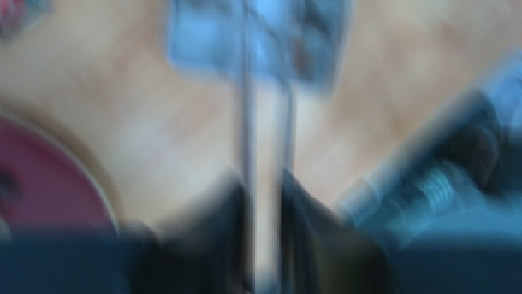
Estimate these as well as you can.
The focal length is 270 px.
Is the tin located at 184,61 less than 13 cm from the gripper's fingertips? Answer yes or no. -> No
